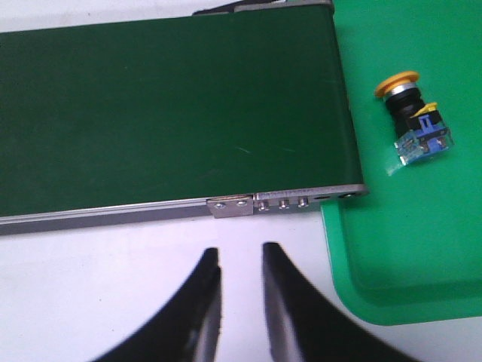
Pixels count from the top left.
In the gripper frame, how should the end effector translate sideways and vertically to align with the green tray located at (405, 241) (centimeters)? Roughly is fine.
It's 13 cm to the right and 8 cm down in the gripper's frame.
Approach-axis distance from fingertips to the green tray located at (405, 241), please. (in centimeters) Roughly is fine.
Still 15 cm.
